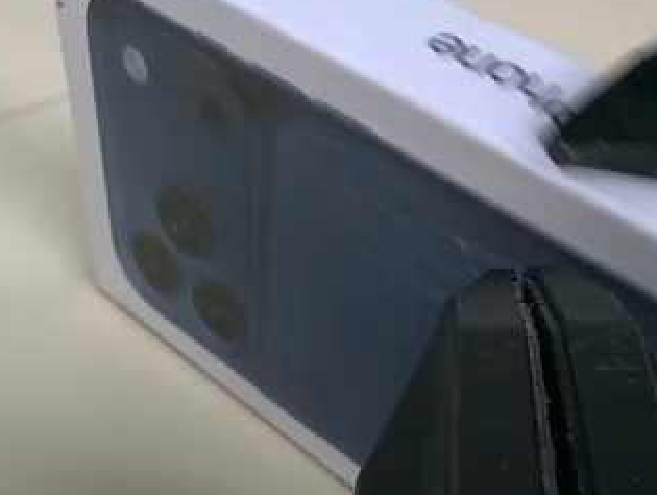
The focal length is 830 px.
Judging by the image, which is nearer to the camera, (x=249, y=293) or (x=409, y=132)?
(x=409, y=132)

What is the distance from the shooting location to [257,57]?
137mm

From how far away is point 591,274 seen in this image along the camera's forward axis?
0.108 metres

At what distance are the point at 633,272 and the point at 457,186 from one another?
28 mm

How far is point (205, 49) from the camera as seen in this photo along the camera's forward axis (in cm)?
14.5

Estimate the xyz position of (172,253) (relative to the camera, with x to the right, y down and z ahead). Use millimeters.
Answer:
(-32, 1, 181)

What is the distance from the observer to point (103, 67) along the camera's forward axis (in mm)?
169

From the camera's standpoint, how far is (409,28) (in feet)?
0.432

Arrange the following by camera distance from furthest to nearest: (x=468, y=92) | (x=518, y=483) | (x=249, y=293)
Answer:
(x=249, y=293), (x=468, y=92), (x=518, y=483)

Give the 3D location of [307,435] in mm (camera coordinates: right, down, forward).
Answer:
(-4, 40, 179)

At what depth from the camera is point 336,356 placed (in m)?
0.157

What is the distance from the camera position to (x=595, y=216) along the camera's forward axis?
105mm

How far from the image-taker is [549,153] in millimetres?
109

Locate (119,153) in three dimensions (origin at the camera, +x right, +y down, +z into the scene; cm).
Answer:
(-4.2, -2.0, 17.7)

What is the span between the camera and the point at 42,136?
267mm

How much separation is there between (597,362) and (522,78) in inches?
2.57

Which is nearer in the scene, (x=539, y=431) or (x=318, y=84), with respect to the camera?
(x=539, y=431)

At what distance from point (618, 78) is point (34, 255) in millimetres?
166

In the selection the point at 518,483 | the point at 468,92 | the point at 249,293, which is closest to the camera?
the point at 518,483

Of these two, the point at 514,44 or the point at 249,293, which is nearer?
the point at 514,44

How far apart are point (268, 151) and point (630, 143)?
0.208 ft

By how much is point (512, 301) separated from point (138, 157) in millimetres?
110
